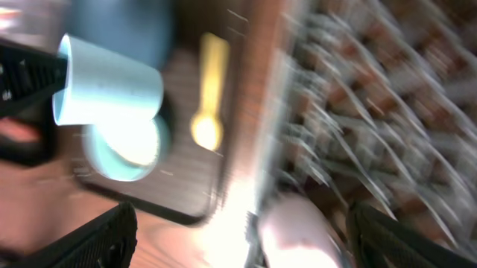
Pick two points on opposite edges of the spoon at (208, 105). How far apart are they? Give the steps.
True size ≈ 16.4 cm
Edges: (205, 147), (214, 35)
Size in the image = sqrt((214 - 205)^2 + (147 - 35)^2) = 112 px
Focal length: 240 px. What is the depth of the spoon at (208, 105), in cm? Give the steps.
Depth = focal length * true size / size in the image = 240 * 16.4 / 112 = 35.1 cm
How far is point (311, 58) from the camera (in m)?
0.302
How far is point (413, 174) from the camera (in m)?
0.271
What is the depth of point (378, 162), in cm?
28.3
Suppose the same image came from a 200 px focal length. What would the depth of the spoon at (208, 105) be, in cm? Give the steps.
Depth = focal length * true size / size in the image = 200 * 16.4 / 112 = 29.3 cm
